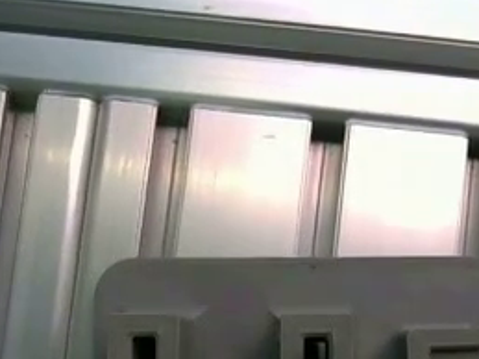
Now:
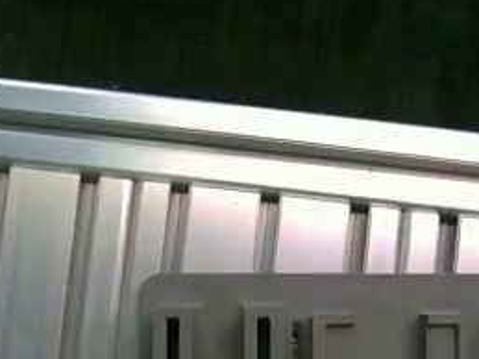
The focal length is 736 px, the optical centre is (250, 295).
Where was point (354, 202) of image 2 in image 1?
[475, 136]
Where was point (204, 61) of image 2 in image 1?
hidden
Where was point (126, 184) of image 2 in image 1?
[83, 107]
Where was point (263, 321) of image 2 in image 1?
[316, 342]
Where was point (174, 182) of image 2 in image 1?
[165, 103]
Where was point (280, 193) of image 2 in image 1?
[346, 120]
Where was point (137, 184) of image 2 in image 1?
[102, 106]
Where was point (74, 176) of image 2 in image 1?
out of view
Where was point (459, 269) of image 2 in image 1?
out of view
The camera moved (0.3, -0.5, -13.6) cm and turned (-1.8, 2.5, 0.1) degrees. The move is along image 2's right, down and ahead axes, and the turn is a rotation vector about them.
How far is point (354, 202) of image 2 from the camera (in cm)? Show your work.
In image 1: (475, 136)
Lens distortion: small
Without the rotation = (475, 136) rotated by (1.8, -2.5, -0.1) degrees = (442, 113)
Disparity in y = 113 - 202 = -89 px
Pixels from centre = 113 - 295 = -182 px
Depth = (focal length · move down - pixels from centre · move ahead) / disparity = (736 · (-0.5) - (-182) · (-13.6)) / (-89) = (-368 - 2475.2) / (-89) = -2843.2 / (-89) = 31.9 cm
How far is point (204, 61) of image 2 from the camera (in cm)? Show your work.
In image 1: hidden, so can't triangulate
Estimated depth ≈ 113.0 cm
